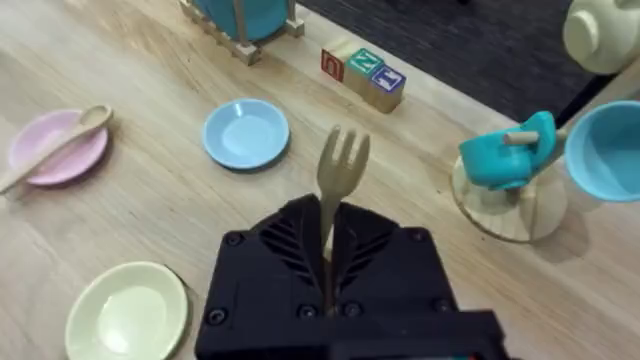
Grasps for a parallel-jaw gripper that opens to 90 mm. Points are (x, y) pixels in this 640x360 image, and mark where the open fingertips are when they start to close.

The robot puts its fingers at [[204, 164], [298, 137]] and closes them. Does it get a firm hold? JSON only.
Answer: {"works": true}

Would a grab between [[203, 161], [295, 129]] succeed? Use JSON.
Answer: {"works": true}

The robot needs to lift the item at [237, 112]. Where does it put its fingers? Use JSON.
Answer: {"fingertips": [[198, 147], [294, 129]]}

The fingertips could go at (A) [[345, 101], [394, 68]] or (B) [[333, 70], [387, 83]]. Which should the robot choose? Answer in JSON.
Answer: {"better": "A", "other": "too_narrow"}

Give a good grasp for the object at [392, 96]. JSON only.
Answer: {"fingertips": [[348, 105], [392, 64]]}

